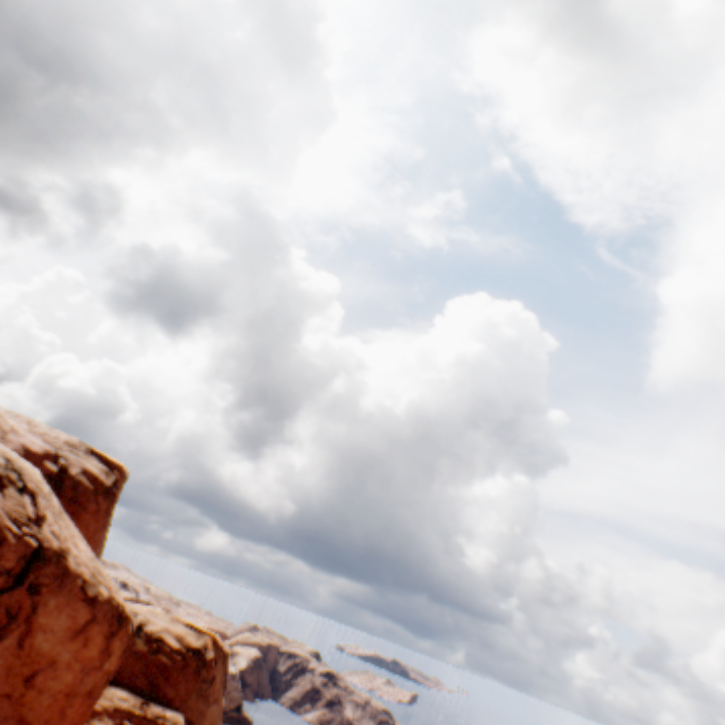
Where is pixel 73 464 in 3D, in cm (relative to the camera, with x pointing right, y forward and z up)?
(-1695, 4036, -537)

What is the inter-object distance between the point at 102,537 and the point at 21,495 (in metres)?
12.1

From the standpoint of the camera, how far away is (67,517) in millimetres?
36946

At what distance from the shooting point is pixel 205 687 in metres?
54.1

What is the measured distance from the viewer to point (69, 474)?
3958cm

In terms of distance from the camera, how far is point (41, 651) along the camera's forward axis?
31030 mm

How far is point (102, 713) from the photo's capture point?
4502cm

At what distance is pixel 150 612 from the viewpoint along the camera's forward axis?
55.8m

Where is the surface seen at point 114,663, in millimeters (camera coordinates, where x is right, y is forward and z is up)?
(-11936, 34856, -13842)

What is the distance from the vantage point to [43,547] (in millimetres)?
31002

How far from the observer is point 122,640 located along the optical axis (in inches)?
1374

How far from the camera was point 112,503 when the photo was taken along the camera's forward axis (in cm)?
4254

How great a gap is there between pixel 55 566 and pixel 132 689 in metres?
22.2

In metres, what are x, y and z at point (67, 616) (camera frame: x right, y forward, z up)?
(-13.19, 32.08, -10.81)
